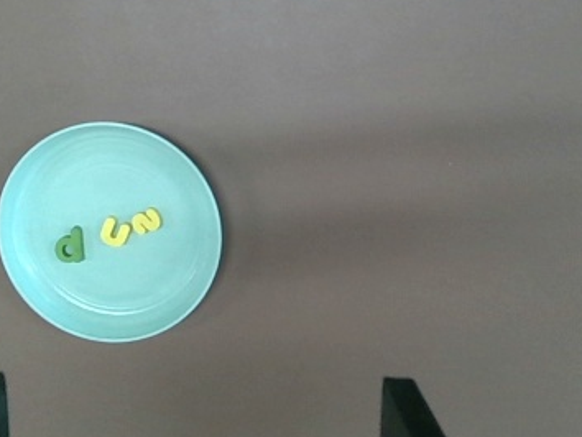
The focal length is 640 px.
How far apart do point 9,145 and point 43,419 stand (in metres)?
0.27

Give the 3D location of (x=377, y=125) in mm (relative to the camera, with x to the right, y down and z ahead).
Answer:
(73, -80, 546)

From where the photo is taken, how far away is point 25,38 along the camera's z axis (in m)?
0.53

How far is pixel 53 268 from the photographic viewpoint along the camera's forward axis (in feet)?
1.89

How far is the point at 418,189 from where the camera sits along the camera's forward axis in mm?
560

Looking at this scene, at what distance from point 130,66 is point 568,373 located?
47.5cm

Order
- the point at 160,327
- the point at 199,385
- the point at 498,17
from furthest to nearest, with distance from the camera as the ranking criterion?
1. the point at 199,385
2. the point at 160,327
3. the point at 498,17

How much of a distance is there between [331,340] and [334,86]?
231mm

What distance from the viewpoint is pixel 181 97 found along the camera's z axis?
540 mm

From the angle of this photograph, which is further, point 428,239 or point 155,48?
point 428,239

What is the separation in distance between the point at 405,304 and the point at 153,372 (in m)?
0.24

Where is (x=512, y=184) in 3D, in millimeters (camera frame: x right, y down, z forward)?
(188, -30, 559)

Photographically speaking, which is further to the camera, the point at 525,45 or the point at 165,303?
the point at 165,303

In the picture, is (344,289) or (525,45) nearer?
(525,45)

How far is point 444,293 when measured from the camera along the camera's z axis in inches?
22.98

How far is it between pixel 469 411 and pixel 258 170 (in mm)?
295

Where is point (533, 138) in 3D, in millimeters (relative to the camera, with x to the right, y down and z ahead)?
(204, -68, 548)

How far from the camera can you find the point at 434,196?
56.2 cm

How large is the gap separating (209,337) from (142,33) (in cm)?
28.2

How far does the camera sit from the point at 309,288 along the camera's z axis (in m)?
0.58

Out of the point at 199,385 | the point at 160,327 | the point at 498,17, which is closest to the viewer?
the point at 498,17

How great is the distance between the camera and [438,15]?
0.52 meters

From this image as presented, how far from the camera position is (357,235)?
1.873ft
